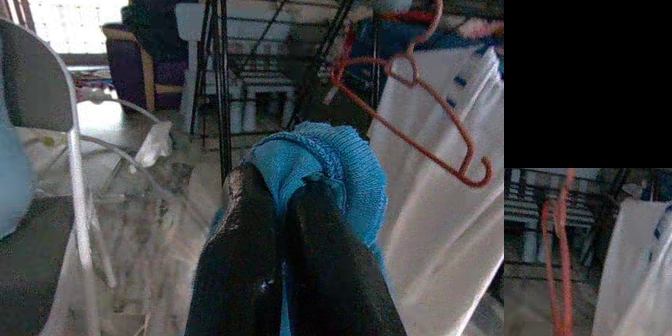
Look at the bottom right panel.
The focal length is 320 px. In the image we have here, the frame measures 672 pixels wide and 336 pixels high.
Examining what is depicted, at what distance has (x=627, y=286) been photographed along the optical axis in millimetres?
538

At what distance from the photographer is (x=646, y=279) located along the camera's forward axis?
0.495 meters

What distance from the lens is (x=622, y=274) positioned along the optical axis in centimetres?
55.8

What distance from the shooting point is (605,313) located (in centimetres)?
58.2

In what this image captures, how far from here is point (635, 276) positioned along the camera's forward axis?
528mm

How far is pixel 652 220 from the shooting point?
0.527 m

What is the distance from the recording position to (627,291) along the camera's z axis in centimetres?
53.4

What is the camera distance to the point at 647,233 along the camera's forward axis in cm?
53.0
